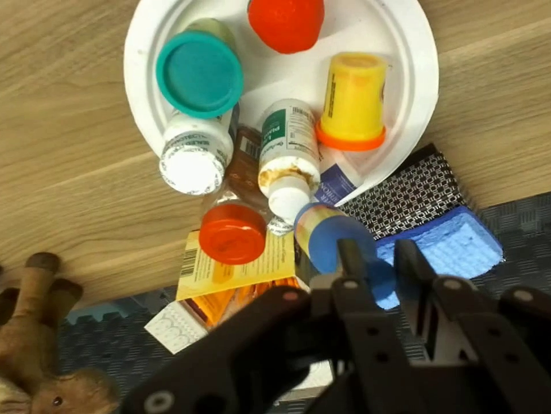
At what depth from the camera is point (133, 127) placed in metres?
0.345

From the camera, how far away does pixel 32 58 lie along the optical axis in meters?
0.308

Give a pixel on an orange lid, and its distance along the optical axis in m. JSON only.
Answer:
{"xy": [351, 144], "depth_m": 0.291}

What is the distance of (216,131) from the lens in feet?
0.897

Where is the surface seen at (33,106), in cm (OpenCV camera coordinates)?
(-18.4, -7.7, 33.5)

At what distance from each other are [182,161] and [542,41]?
26.1cm

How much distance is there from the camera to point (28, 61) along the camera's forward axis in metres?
0.310

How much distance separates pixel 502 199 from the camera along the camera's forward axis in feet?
1.281

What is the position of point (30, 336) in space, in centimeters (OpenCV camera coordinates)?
(-22.5, 11.9, 40.3)

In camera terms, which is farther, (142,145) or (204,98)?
(142,145)

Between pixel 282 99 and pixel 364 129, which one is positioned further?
pixel 282 99

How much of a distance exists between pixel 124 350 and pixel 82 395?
35.9 cm

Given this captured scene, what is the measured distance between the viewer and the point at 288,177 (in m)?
0.267

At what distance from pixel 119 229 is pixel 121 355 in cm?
35.0

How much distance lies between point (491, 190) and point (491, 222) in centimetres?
24.1

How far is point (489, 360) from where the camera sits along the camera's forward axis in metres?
0.085

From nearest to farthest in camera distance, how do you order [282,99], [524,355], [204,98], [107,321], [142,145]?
1. [524,355]
2. [204,98]
3. [282,99]
4. [142,145]
5. [107,321]

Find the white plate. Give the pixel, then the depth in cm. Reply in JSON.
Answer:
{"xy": [420, 34], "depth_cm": 26.7}

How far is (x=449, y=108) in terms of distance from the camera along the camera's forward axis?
0.325m
